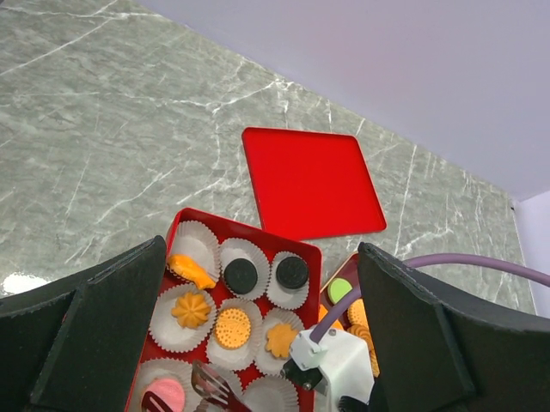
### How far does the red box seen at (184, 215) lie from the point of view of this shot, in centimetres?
41.1 cm, roughly.

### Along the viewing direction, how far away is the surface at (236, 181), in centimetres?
That's 51.7 cm.

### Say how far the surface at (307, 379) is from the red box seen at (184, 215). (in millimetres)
About 249 mm, straight-line.

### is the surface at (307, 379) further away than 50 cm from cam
No

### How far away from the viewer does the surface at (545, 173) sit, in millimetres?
Approximately 805 mm.

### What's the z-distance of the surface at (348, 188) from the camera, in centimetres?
Maybe 61.6 cm.

